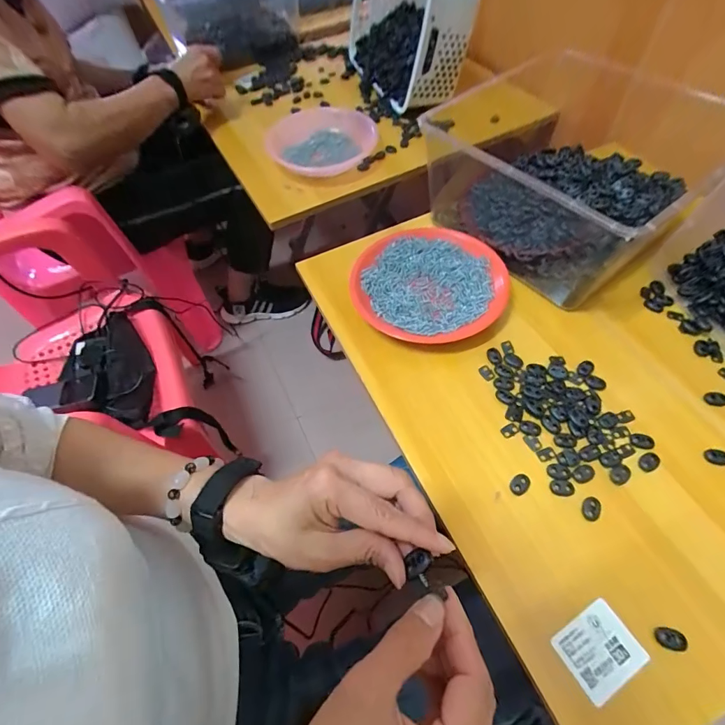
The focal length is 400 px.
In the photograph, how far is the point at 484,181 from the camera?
2.001 feet

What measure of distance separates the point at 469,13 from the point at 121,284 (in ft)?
2.55

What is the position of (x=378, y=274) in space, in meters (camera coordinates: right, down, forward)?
(0.021, -0.116, 0.525)

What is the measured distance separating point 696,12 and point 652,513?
0.62 m

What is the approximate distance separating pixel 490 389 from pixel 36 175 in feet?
2.61

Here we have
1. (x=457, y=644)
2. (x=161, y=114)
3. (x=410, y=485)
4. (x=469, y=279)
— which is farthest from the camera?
(x=161, y=114)

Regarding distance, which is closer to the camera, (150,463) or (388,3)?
(150,463)

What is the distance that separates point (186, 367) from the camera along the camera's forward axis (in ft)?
3.42

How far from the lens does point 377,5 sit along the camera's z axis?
78.8 centimetres

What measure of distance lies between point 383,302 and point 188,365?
2.428ft

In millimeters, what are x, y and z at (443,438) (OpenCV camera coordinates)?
(84, 80, 414)

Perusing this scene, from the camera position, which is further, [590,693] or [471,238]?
[471,238]

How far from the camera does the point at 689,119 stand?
59.7 cm

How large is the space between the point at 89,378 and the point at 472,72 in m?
0.87

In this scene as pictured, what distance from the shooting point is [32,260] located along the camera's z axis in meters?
0.84

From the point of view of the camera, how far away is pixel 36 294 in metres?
0.81

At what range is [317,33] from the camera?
3.144ft

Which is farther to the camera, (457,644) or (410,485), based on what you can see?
(410,485)

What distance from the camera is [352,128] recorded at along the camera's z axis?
749 millimetres

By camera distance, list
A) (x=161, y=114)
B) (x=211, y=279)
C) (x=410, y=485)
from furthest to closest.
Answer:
(x=211, y=279), (x=161, y=114), (x=410, y=485)

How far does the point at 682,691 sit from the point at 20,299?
3.785 feet

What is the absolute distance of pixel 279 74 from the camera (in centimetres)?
88.7

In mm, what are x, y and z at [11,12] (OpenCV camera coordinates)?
(-509, -507, 574)
